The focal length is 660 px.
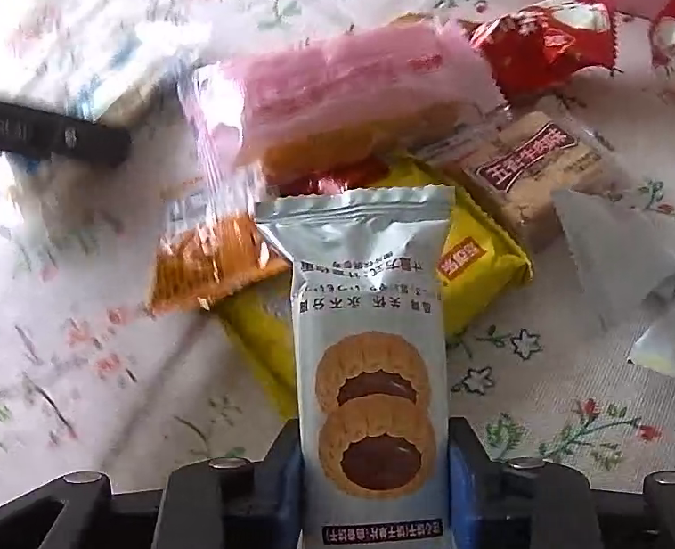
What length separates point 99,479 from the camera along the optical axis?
90mm

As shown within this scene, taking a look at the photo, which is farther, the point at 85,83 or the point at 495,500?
the point at 85,83

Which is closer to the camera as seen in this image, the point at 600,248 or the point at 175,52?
the point at 600,248

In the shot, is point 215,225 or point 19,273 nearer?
point 215,225

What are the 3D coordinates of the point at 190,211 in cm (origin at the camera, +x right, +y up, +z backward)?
(-5.4, 2.3, -24.1)

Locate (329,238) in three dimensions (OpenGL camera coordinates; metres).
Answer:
(-0.002, 0.007, -0.130)

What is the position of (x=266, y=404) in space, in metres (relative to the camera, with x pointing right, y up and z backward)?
(-0.021, -0.038, -0.194)

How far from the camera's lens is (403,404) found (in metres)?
0.116

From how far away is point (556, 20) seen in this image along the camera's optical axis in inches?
8.50

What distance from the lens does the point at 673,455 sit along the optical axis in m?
0.161

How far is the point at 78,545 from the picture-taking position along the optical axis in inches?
2.84

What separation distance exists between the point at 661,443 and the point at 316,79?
0.482 feet

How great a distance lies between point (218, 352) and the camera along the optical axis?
0.676ft

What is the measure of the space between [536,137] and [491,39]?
0.153 ft

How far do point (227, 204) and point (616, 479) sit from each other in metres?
0.138

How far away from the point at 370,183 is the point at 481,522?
134mm

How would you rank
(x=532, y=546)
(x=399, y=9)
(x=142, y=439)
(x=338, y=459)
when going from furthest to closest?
(x=399, y=9)
(x=142, y=439)
(x=338, y=459)
(x=532, y=546)

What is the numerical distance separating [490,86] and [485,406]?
0.346 ft

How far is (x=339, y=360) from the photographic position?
0.119 m

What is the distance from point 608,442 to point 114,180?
0.209 m

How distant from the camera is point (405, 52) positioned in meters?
0.203

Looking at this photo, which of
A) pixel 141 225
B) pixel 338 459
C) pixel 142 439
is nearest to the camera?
pixel 338 459

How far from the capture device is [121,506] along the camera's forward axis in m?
0.089
